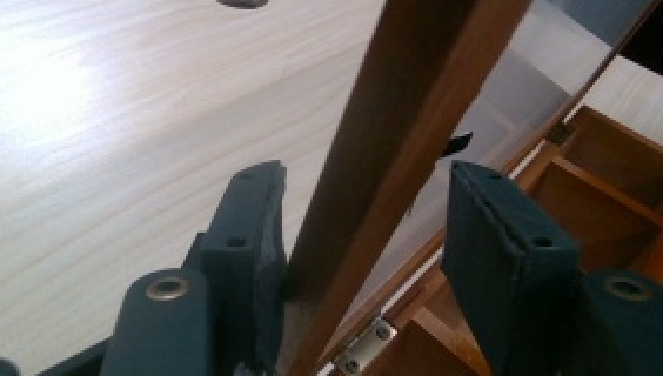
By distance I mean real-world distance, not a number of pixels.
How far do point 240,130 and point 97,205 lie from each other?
9.4 centimetres

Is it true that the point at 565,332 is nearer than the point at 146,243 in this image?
Yes

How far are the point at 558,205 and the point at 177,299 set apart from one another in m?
0.236

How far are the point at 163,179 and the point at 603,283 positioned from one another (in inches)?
9.04

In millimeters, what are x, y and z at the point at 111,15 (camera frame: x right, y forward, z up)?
(-161, 362, 126)

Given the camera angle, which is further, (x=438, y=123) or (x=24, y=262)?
(x=24, y=262)

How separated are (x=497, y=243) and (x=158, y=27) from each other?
0.346m

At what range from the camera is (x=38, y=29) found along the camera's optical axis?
332 millimetres

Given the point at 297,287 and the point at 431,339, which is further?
the point at 431,339

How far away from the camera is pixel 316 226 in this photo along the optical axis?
0.078 meters

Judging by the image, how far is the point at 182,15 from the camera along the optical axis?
381 mm

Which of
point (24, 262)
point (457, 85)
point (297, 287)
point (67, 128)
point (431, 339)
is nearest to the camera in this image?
point (457, 85)

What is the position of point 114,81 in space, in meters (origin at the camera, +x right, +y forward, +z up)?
(-0.135, 0.310, 0.067)

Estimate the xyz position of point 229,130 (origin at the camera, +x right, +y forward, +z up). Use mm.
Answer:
(-61, 299, 34)

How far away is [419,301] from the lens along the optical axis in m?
0.178

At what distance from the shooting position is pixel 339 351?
0.524ft

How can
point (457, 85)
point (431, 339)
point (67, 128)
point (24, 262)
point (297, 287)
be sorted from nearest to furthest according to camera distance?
point (457, 85) < point (297, 287) < point (431, 339) < point (24, 262) < point (67, 128)

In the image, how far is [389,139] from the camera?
61 millimetres

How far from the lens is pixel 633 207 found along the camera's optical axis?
0.786 ft

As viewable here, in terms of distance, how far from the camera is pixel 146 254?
0.748 feet

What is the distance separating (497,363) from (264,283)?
0.038 meters

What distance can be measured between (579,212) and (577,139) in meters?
0.056

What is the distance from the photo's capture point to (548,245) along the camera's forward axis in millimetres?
74
